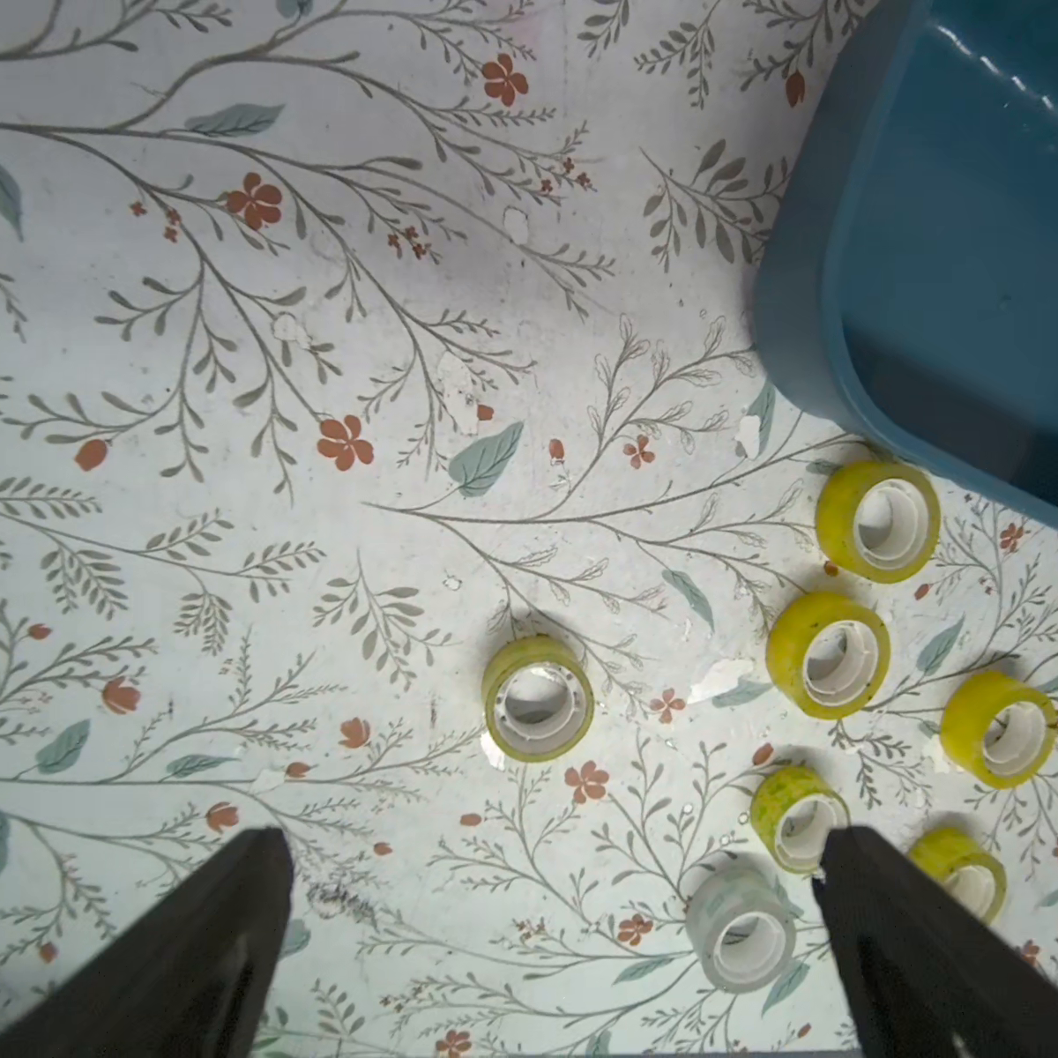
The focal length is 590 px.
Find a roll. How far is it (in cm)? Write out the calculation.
Pixel: (827, 648)
Edge pixels: (784, 611), (873, 695)
Span in the image = √((873 - 784)² + (695 - 611)²) = 122 px
True span ≈ 5.4 cm
Depth = focal length × true span / span in the image = 590 × 5.4 / 122 = 26.1 cm
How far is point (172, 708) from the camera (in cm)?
21.7
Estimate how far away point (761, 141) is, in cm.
22.2
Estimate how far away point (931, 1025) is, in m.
0.073
